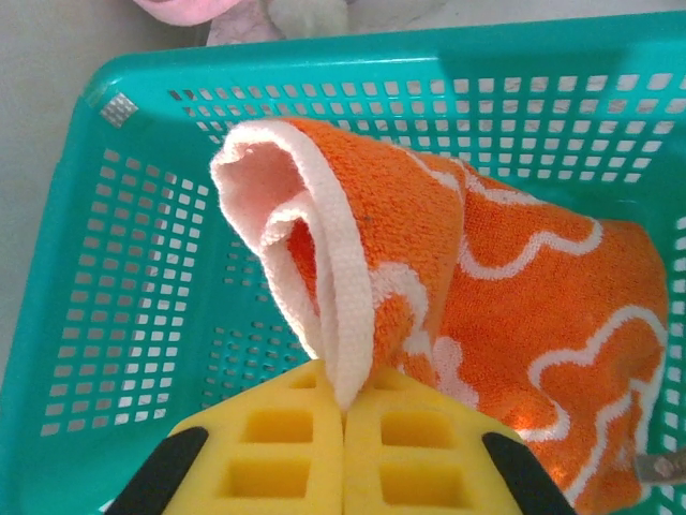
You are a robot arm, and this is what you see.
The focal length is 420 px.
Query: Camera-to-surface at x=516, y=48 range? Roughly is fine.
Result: Approx. 0.16 metres.
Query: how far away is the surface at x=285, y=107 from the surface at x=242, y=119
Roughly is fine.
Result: Approx. 0.03 metres.
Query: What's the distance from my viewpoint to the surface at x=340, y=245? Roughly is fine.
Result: Approx. 0.08 metres.
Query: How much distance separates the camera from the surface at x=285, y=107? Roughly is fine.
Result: Approx. 0.22 metres.
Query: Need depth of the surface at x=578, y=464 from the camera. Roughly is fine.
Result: Approx. 0.18 metres.
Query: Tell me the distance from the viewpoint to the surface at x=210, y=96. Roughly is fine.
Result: Approx. 0.23 metres.
